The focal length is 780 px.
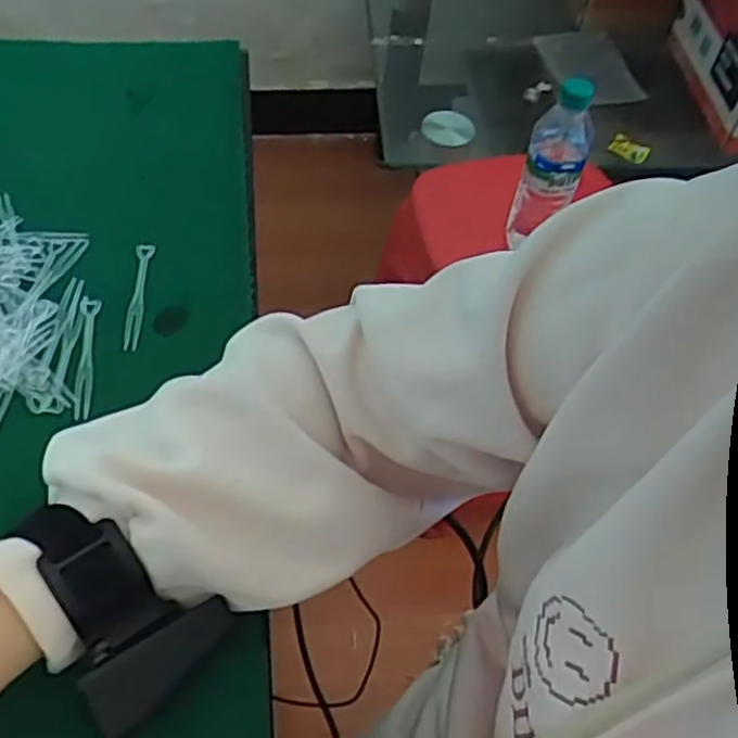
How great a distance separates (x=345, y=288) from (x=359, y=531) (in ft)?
4.10

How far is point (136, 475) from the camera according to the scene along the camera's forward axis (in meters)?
0.34

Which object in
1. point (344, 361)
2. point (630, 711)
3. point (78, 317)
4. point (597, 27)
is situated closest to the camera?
point (630, 711)

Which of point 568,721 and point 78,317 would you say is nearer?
point 568,721

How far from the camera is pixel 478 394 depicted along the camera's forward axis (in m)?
0.34

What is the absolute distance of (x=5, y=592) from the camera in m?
0.32

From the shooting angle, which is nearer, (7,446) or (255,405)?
(255,405)

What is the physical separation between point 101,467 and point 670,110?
1170mm

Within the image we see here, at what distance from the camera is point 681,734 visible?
27.5 centimetres

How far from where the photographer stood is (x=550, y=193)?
2.855 feet

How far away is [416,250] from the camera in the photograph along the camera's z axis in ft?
3.59

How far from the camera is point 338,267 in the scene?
1.61 meters

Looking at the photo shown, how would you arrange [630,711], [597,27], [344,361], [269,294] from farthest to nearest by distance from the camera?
[269,294], [597,27], [344,361], [630,711]

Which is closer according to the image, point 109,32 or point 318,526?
point 318,526

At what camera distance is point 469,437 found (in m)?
0.35

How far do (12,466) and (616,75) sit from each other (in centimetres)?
115.5

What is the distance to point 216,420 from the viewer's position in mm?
371

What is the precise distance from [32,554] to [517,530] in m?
0.22

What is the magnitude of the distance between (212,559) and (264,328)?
0.13 m

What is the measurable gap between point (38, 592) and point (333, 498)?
0.13m

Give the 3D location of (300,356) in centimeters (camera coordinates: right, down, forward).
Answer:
(-3.5, -0.6, 40.1)

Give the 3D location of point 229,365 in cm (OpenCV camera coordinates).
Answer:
(-7.1, -0.2, 39.7)

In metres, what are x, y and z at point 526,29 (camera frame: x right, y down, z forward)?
(0.277, -0.594, 1.367)
